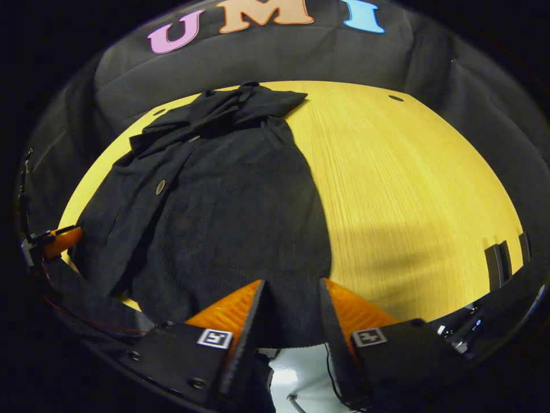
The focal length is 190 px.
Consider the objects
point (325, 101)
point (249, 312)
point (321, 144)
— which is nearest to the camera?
point (249, 312)

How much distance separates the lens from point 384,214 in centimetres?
16.3

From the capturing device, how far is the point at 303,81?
0.551 metres

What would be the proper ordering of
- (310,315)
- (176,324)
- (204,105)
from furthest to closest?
1. (204,105)
2. (310,315)
3. (176,324)

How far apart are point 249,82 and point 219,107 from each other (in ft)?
0.632

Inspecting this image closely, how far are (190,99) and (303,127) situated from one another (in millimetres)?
597

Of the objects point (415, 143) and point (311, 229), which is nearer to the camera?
point (311, 229)

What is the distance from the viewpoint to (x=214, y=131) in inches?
10.66

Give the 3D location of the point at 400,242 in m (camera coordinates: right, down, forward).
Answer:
(0.115, 0.034, 0.142)

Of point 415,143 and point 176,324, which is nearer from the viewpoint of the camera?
point 176,324

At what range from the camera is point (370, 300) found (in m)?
0.115

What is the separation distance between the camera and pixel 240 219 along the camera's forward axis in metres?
0.175

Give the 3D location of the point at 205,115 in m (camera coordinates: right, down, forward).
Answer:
(-0.121, -0.184, 0.279)

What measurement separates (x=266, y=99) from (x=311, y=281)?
391mm

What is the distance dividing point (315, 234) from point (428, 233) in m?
0.121

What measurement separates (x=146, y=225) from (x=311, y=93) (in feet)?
1.662

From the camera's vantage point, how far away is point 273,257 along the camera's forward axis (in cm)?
14.9

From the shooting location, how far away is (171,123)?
286 mm

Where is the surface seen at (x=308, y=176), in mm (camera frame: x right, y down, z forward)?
(36, -38, 200)

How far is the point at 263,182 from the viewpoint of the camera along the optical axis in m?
0.200

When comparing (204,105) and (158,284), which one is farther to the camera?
(204,105)

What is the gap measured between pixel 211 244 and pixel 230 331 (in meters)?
0.101

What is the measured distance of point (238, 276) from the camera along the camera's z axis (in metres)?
0.141
